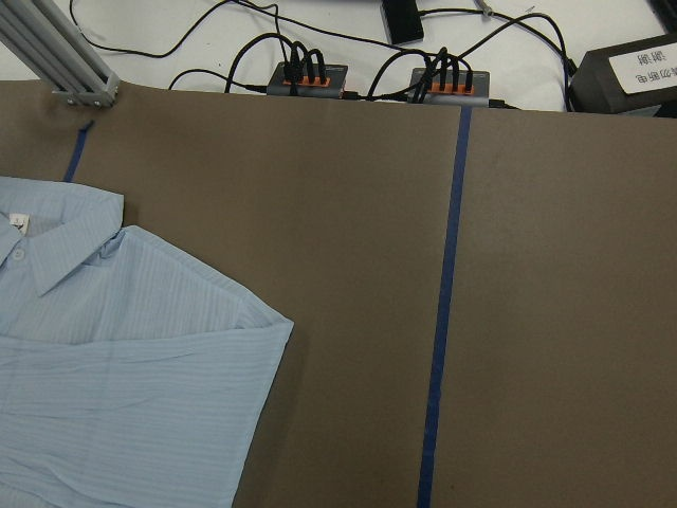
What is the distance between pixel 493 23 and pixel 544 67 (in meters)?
0.092

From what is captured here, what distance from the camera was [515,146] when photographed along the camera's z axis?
46.2 cm

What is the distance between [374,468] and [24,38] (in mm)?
484

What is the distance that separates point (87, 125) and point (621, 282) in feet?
1.796

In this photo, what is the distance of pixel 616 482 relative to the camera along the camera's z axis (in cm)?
36.5

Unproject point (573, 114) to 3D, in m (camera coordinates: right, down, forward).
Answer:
(0.222, -0.131, 0.464)

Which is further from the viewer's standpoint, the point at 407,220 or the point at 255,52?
the point at 255,52

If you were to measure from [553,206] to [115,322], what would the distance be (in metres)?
0.416

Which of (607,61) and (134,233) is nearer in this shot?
(134,233)

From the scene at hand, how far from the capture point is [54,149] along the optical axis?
528 millimetres

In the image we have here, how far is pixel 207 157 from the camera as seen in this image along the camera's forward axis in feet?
1.647

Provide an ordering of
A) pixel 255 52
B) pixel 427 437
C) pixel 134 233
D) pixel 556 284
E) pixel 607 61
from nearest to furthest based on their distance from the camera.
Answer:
1. pixel 427 437
2. pixel 556 284
3. pixel 134 233
4. pixel 607 61
5. pixel 255 52

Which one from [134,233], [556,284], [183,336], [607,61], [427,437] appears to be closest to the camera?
[427,437]

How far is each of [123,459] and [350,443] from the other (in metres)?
0.193

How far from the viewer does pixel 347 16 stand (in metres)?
0.667

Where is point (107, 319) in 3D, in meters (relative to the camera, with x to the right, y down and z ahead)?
(-0.218, 0.063, 0.459)

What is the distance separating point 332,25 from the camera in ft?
2.181

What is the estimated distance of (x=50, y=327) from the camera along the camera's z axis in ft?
1.510

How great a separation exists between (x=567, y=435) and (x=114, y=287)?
41.7 centimetres

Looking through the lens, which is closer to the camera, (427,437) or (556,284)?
(427,437)

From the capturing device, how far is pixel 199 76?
66.6cm

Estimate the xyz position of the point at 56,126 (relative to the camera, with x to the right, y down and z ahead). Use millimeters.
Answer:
(-311, -138, 537)

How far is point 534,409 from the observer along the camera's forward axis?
0.389 metres
